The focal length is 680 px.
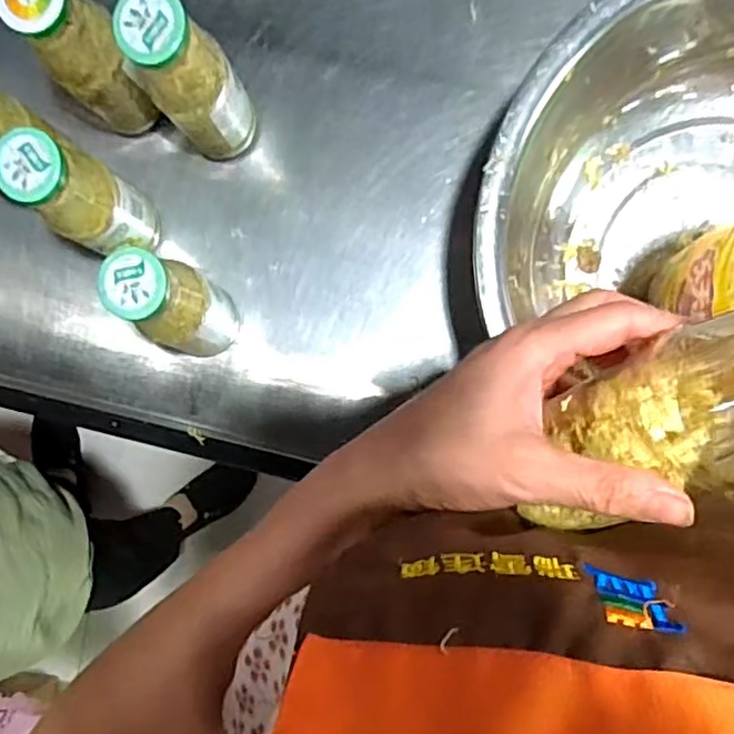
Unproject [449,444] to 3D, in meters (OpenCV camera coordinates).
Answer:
(0.032, 0.032, 0.261)

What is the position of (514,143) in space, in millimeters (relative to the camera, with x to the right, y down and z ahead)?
(104, -150, 516)

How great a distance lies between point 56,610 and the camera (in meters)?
0.774

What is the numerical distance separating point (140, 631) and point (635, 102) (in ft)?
1.822

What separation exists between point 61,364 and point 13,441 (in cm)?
82.9

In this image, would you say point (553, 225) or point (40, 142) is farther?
point (553, 225)

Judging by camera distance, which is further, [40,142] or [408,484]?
[40,142]

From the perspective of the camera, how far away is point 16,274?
0.675 metres

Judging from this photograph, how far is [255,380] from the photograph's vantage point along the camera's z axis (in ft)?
2.140

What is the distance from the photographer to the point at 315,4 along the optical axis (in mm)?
665

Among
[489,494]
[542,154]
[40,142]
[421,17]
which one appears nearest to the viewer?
[489,494]

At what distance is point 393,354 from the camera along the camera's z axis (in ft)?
2.117

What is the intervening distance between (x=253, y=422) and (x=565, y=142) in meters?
0.361

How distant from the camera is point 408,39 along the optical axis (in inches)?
25.55

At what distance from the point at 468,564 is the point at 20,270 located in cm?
62.1

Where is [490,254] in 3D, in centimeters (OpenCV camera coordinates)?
(9.1, -7.6, 52.1)

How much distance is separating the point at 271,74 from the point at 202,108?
12.3 cm

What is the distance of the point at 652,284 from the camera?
61.0 cm

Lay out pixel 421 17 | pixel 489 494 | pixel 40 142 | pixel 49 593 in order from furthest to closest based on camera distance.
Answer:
1. pixel 49 593
2. pixel 421 17
3. pixel 40 142
4. pixel 489 494

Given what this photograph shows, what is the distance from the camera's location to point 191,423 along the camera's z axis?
24.96 inches

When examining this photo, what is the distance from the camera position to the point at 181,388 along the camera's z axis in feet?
2.144

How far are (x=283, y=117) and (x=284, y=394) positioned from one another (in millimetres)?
245

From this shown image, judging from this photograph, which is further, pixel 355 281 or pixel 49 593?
pixel 49 593
